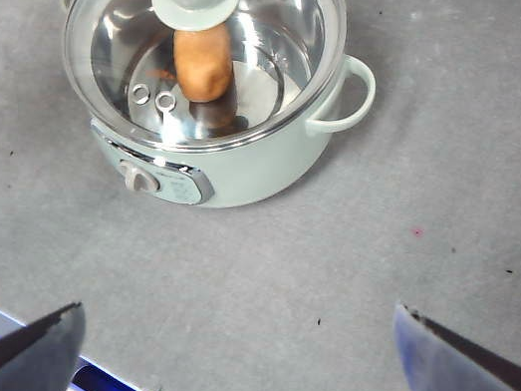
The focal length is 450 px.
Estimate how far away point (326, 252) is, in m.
0.451
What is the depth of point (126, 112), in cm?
44.7
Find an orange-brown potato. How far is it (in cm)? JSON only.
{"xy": [202, 63], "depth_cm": 39.6}
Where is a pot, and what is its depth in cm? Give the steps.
Location: (251, 170)
Opposite edges: (81, 99), (374, 99)
Span in the image = 374 - 81 = 293 px
Real span ≈ 23.8 cm
Depth = focal length * real span / span in the image = 450 * 23.8 / 293 = 36.6 cm
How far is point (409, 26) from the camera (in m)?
0.526
